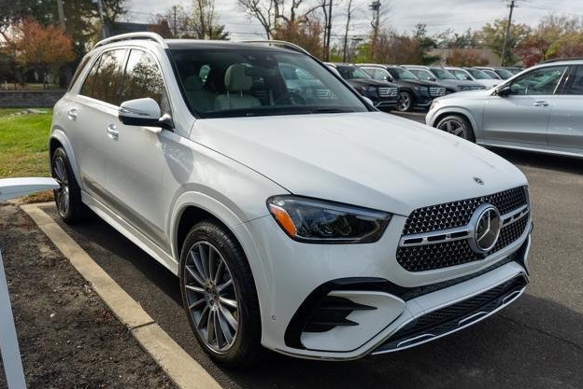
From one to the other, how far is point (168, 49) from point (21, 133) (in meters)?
8.24

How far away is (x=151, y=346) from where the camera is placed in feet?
9.51

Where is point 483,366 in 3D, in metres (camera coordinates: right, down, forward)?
(1.08, 0.97, 2.80)

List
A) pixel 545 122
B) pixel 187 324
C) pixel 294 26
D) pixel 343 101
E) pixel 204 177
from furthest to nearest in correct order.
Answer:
1. pixel 294 26
2. pixel 545 122
3. pixel 343 101
4. pixel 187 324
5. pixel 204 177

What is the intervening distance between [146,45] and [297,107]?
4.14 ft

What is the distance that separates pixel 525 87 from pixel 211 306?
7.54 meters

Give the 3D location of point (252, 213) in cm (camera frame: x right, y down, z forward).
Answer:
(-18, 9, 233)

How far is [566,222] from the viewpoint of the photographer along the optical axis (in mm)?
5397

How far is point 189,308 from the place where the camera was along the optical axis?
2.95 metres

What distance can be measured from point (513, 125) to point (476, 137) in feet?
2.46

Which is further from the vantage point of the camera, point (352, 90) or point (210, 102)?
point (352, 90)

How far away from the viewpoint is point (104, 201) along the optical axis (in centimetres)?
410

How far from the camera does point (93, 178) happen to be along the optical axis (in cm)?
419

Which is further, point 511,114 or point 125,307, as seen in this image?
point 511,114

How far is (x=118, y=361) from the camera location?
277 centimetres

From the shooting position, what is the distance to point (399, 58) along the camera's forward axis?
4190 cm

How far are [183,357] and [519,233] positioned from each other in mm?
2055

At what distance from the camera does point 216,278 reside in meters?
2.66

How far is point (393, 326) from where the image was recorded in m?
2.21

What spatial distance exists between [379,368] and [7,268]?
3009 mm

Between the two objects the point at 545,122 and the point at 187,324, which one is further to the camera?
the point at 545,122

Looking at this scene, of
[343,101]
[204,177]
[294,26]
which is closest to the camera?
[204,177]

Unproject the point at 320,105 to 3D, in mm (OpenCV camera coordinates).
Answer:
(223, -675, 3773)
